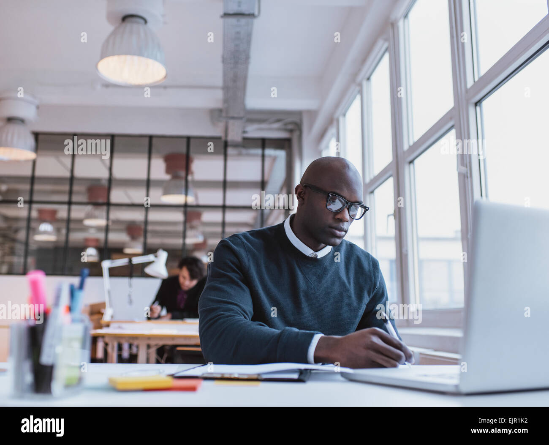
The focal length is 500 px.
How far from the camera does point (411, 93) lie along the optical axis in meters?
3.84

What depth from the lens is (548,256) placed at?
2.41ft

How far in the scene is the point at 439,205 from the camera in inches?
129

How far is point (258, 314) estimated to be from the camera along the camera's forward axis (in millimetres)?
1458

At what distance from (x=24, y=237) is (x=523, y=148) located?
6963mm

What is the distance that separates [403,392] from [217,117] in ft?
20.4

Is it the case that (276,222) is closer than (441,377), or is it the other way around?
(441,377)

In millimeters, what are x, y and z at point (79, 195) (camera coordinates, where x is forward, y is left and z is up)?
(7457, 2884, 406)

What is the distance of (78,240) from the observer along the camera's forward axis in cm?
734

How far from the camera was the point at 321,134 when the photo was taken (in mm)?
6914

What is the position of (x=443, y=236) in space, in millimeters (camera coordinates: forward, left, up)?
(3227, -1080, -87)

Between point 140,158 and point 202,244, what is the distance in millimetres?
1595

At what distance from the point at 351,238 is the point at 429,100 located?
89.9 inches

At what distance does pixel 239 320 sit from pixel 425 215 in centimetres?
265

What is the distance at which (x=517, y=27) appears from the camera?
2.36 meters

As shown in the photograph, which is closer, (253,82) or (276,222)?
(253,82)

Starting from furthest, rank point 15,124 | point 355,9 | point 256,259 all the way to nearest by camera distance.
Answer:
point 15,124
point 355,9
point 256,259

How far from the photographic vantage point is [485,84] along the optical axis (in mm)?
2566

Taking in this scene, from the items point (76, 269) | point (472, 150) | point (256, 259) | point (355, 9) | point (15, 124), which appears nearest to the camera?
point (256, 259)

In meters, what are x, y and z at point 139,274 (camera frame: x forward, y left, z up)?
(7.21, 1.93, -0.74)

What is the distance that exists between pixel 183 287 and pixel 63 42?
2.97 meters

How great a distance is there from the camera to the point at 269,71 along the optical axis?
600cm
